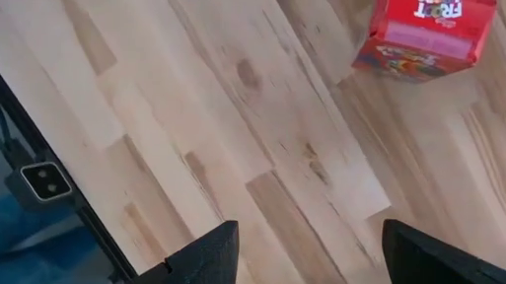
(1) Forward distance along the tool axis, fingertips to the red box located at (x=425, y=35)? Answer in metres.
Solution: 0.128
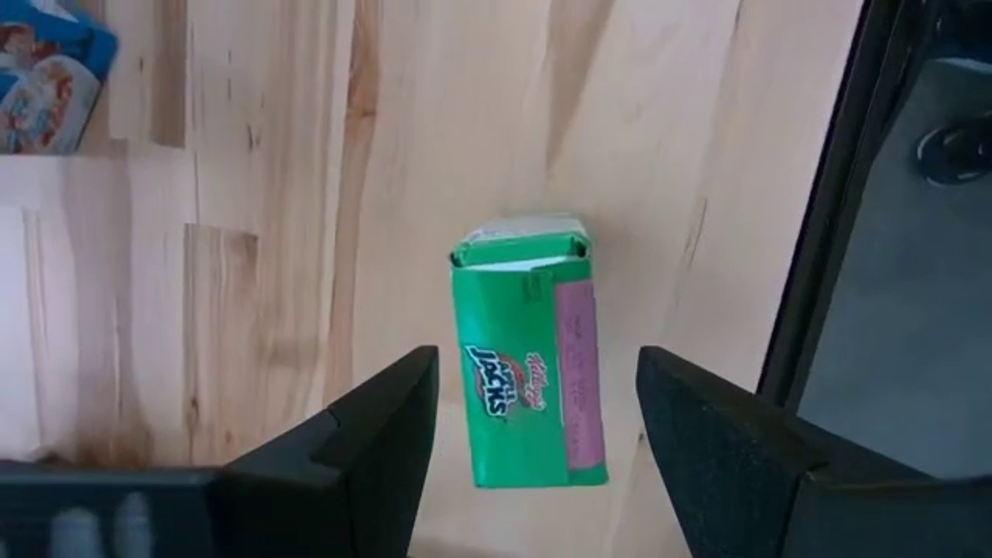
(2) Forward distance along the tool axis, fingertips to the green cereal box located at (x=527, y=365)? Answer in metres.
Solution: 0.025
